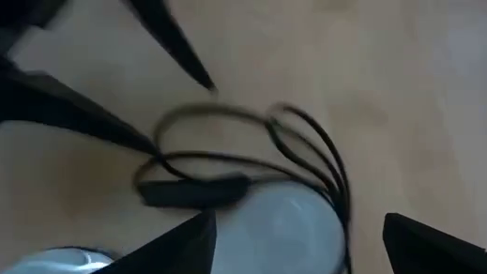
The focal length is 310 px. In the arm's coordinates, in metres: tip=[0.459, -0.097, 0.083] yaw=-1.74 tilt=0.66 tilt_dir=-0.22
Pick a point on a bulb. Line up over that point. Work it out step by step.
Bulb: at (277, 235)
Spot straight below the gripper: (281, 240)
Offset right in the image ≈ -0.001 m
Offset up in the image ≈ 0.003 m
Image right, in the arm's axes = (cos(yaw), sin(yaw)) = (cos(-1.74), sin(-1.74)) = (-0.168, -0.986)
Image up, in the arm's axes = (-sin(yaw), cos(yaw)) = (0.986, -0.168)
Move = offset right × image right + offset up × image up = -0.001 × (-0.168, -0.986) + 0.003 × (0.986, -0.168) = (0.003, 0.000) m
Goal = tip + move = (0.459, -0.097) + (0.003, 0.000) = (0.462, -0.097) m
Length of the move = √(0.003² + 0.000²) = 0.003 m
Lined up to begin with (within 0.02 m)? 0.003 < 0.02, so yes
